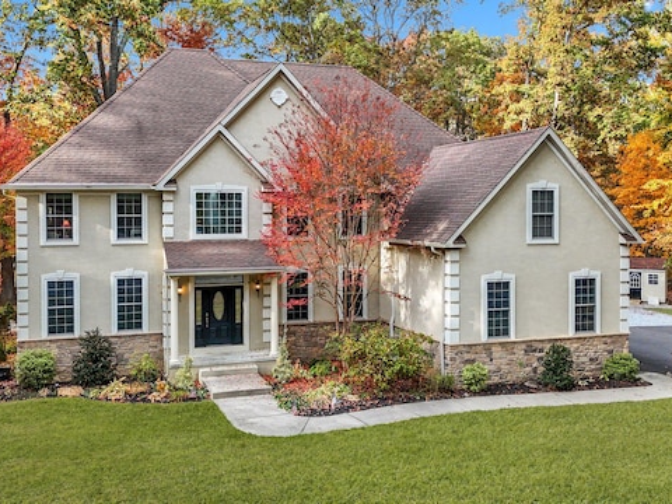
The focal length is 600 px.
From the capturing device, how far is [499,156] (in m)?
17.7

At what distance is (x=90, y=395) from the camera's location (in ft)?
50.5

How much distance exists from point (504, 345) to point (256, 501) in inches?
389

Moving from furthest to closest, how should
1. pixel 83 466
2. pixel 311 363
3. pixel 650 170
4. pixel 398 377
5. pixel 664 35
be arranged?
pixel 650 170 → pixel 664 35 → pixel 311 363 → pixel 398 377 → pixel 83 466

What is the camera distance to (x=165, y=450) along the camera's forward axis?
1152 centimetres

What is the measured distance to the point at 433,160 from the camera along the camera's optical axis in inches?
826

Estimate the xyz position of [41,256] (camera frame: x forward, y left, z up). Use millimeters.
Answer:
(16853, 8462, -140)

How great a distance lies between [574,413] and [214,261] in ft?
33.4

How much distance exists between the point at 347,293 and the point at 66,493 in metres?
10.7

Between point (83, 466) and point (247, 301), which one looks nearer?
point (83, 466)

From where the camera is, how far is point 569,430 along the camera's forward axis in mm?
13009

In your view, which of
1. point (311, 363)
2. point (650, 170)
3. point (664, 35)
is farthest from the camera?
point (650, 170)

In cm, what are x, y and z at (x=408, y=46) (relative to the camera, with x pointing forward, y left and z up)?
(3594, -431, 1230)

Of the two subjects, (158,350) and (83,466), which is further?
(158,350)

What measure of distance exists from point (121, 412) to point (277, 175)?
300 inches

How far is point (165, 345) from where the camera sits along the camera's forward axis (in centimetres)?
1770

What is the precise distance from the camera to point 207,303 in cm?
1822

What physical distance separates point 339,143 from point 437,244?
3801mm

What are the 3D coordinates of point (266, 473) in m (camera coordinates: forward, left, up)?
(10.40, 1.21, -3.88)

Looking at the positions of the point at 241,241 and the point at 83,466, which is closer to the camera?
the point at 83,466

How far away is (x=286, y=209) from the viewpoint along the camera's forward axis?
671 inches

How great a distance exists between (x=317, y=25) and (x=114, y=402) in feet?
80.7

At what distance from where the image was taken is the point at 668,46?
30.4 meters
